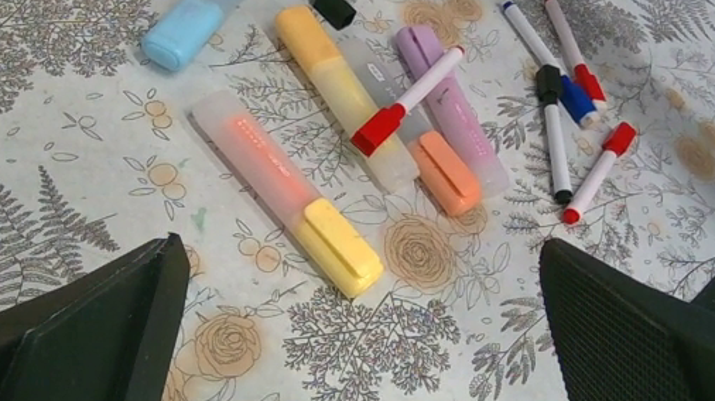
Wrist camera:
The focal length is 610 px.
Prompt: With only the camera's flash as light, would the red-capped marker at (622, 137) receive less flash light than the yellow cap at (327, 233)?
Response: yes

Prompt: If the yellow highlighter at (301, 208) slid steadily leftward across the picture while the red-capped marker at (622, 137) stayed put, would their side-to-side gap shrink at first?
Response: no

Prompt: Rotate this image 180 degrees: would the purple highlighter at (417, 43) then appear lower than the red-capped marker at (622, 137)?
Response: yes

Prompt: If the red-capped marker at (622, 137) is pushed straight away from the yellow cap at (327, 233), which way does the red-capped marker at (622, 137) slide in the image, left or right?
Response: right

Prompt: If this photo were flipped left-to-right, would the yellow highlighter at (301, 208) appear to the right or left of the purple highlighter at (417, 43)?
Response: right

